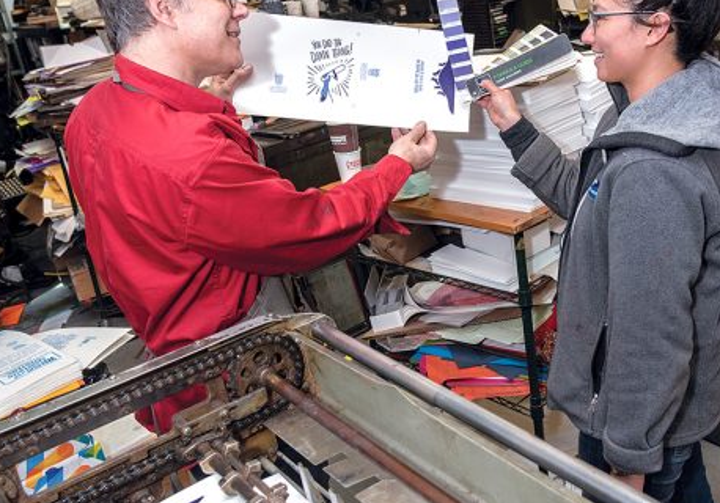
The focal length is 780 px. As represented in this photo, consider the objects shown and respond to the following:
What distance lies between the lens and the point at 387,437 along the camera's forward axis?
967 mm

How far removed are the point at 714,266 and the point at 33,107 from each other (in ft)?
10.4

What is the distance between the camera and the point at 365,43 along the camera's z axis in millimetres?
1826

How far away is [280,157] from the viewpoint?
2773 mm

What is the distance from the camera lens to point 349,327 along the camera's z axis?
294 cm

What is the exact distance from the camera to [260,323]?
1.14m

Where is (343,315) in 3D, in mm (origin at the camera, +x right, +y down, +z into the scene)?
(-59, 236, 2926)

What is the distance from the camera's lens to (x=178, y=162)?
1.39 m

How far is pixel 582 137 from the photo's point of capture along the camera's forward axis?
5.94 ft

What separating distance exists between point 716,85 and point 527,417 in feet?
5.03

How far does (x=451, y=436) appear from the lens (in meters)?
0.85

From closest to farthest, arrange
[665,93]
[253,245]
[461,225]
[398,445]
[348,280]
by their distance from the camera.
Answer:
[398,445] → [665,93] → [253,245] → [461,225] → [348,280]

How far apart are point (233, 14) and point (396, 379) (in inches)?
36.4

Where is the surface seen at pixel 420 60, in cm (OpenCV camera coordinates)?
(14, -44, 177)

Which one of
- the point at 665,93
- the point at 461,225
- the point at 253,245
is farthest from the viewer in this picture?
the point at 461,225

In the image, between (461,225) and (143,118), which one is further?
(461,225)

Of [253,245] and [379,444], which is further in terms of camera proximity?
[253,245]

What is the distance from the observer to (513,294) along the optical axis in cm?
200

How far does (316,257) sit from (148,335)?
0.38 meters

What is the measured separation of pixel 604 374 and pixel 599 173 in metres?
0.34

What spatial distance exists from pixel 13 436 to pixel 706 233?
1031mm

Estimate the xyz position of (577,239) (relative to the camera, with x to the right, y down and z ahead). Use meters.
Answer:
(0.37, -0.02, 1.31)
